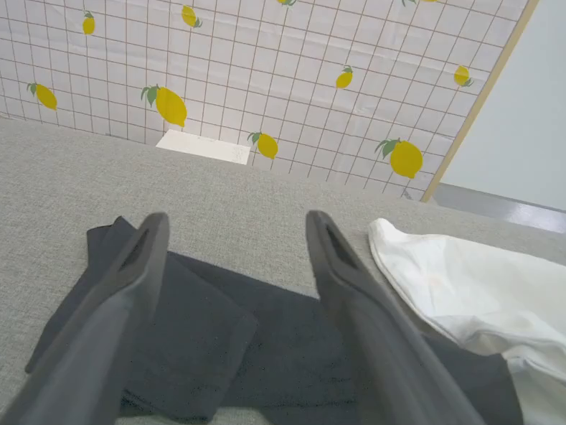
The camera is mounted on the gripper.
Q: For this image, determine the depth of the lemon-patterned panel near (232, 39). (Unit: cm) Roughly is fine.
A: roughly 77 cm
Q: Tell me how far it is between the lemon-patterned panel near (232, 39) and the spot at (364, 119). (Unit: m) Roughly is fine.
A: roughly 0.36 m
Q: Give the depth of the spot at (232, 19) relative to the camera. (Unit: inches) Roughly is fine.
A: roughly 29 in
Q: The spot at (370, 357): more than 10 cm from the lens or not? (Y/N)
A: N
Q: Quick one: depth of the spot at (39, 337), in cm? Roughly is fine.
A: roughly 17 cm
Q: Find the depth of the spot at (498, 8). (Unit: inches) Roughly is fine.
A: roughly 29 in
